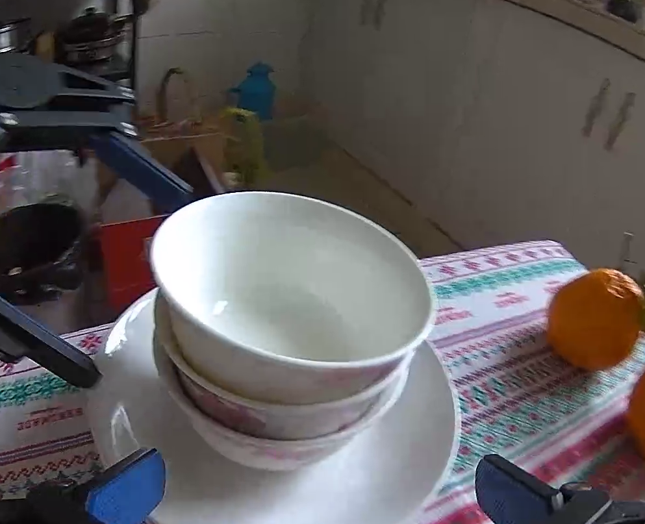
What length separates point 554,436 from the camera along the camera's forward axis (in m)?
0.284

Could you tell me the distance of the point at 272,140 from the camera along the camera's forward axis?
174.8cm

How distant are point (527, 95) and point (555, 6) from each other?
0.779 ft

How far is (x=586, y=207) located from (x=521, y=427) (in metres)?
0.848

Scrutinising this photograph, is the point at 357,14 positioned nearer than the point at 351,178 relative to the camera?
Yes

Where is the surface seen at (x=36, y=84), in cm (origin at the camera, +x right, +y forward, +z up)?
(-13.2, 18.8, 8.9)

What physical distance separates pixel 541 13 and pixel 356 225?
1.031 m

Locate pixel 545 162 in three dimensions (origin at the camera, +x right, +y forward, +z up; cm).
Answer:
(51.5, 103.7, 24.9)

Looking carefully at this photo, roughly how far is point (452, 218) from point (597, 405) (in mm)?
1056

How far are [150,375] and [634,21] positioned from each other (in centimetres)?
156.2

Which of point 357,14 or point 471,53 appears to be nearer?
point 471,53

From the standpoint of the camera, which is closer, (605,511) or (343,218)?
(605,511)

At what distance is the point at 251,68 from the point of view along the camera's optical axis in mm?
1595

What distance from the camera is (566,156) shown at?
3.223 ft

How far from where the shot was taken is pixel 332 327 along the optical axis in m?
0.217

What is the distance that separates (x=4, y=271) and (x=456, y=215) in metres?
1.133

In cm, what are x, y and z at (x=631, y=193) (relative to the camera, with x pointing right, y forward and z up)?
(63.7, 85.9, 16.9)

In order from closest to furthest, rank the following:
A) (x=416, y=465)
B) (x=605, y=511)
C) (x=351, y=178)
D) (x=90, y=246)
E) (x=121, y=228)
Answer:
(x=605, y=511) → (x=416, y=465) → (x=121, y=228) → (x=90, y=246) → (x=351, y=178)

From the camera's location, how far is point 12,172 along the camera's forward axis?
0.973m

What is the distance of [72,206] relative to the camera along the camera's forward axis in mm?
890

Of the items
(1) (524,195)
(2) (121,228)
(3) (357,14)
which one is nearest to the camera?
(2) (121,228)

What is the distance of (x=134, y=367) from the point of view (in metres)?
0.233

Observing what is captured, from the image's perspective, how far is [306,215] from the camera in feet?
0.748
